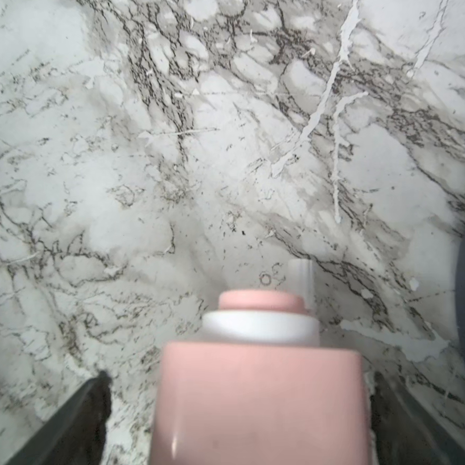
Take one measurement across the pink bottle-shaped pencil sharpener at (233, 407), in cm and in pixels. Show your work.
Actual span: about 4.9 cm
Opposite edges: (155, 407), (367, 407)
Span in the image = 367 - 155 = 212 px
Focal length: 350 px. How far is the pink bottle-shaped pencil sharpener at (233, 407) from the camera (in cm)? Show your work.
Distance from the camera = focal length * actual span / span in the image = 350 * 4.9 / 212 = 8.1 cm
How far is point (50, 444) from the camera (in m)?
0.07
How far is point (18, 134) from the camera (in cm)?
19.4
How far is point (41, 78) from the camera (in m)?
0.21
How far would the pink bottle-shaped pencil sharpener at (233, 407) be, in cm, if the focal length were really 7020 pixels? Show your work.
Distance from the camera = focal length * actual span / span in the image = 7020 * 4.9 / 212 = 162.3 cm
